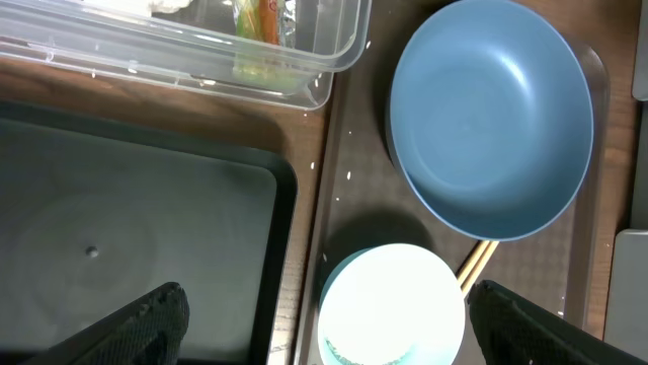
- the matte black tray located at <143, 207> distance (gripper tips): 202 millimetres.
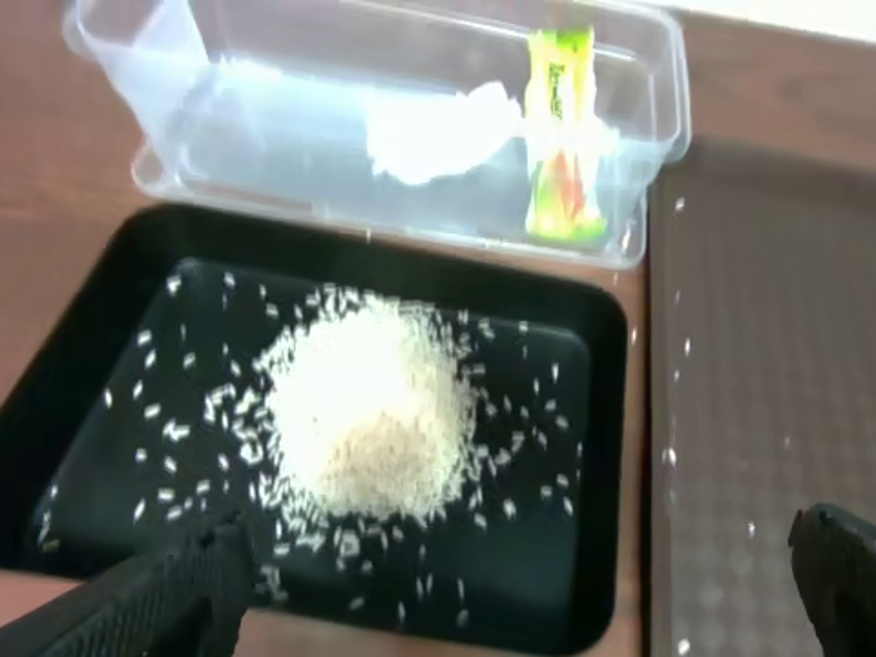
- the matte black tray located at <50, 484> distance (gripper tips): 281 millimetres.
